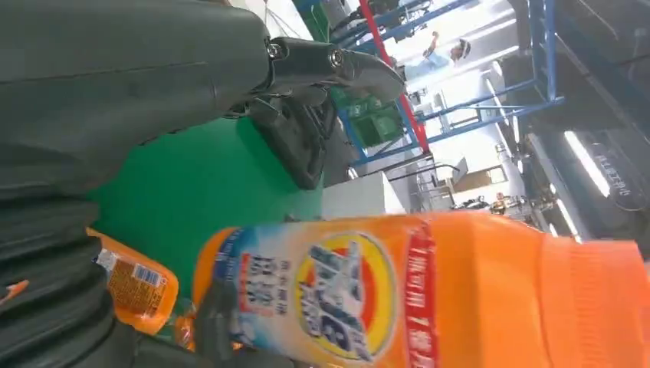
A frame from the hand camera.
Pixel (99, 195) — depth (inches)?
About 14.6 in.

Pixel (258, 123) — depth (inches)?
About 29.0 in.

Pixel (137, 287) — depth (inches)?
About 12.2 in.

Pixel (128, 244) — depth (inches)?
About 15.2 in.

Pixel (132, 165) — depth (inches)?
About 16.7 in.

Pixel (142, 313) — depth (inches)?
About 12.1 in.

